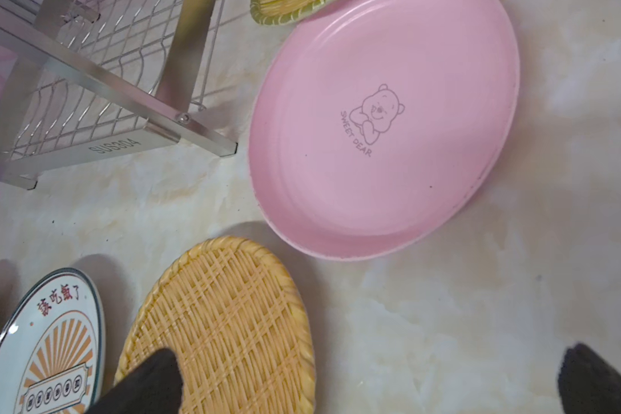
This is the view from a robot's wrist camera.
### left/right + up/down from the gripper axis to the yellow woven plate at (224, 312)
left by 10.2 centimeters, then down by 12.8 centimeters

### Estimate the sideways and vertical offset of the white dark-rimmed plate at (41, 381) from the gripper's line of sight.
left by 30.5 centimeters, then down by 25.1 centimeters

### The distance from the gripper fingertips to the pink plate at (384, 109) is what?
19.4 centimeters

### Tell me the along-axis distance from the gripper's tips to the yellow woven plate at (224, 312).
13.2 centimeters

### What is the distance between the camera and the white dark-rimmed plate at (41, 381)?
35.7 centimeters

